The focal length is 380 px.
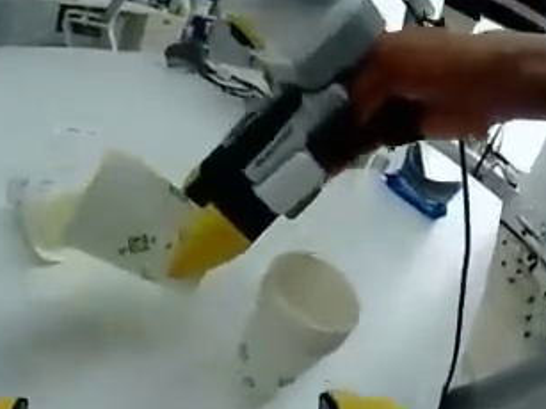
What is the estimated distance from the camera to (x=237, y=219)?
0.631 feet

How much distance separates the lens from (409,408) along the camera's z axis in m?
0.339

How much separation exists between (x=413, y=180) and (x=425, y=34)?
73.3 cm

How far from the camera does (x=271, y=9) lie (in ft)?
0.550

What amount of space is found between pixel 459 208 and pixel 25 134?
1169 mm

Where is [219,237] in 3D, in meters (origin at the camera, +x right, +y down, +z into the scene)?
(-0.028, 0.017, 0.194)

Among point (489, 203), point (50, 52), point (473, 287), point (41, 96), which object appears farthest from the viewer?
point (489, 203)

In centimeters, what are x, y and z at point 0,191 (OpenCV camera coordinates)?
(-29.6, -1.9, 33.7)

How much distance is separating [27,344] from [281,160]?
223 mm

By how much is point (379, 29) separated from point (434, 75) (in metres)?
0.037

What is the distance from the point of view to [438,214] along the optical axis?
85.6 centimetres

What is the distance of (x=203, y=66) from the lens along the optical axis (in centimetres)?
113.7

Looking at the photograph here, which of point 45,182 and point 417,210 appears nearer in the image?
point 45,182

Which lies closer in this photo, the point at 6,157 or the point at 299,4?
the point at 299,4

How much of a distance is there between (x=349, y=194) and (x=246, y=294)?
0.423 metres

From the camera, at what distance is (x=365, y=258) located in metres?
0.554

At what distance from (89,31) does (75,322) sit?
2.627 metres

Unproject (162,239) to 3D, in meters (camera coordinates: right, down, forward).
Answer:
(-0.061, 0.019, 0.202)

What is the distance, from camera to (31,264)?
28.2cm

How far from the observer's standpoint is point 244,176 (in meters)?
0.208

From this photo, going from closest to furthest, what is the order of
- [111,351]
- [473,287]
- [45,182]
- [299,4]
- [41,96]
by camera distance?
1. [299,4]
2. [111,351]
3. [45,182]
4. [41,96]
5. [473,287]

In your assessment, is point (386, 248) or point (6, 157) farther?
point (386, 248)

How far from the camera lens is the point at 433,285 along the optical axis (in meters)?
0.588
